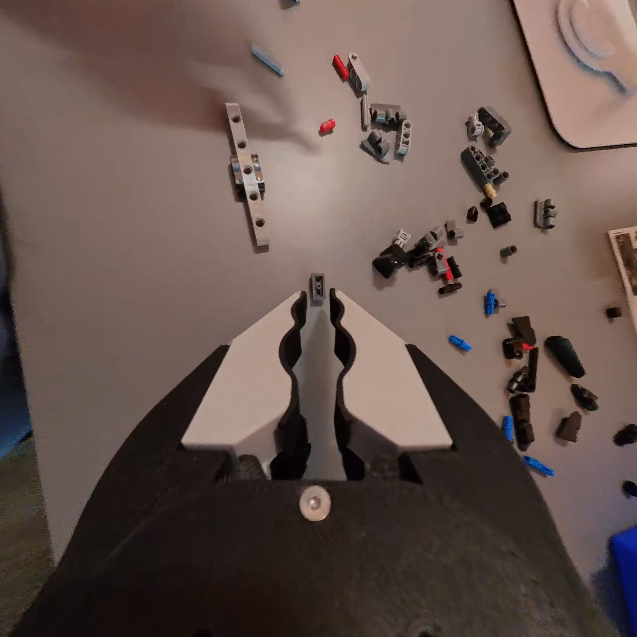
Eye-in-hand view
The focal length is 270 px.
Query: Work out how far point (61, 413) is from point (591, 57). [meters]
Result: Around 0.490 meters.
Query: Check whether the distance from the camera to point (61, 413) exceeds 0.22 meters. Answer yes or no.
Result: No.
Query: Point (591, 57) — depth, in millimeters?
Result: 250 millimeters.
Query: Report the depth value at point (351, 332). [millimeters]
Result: Estimated at 100 millimeters.
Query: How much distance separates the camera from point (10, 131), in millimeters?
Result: Looks like 133 millimeters.
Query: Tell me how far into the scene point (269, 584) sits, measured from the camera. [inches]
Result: The depth is 1.6 inches.
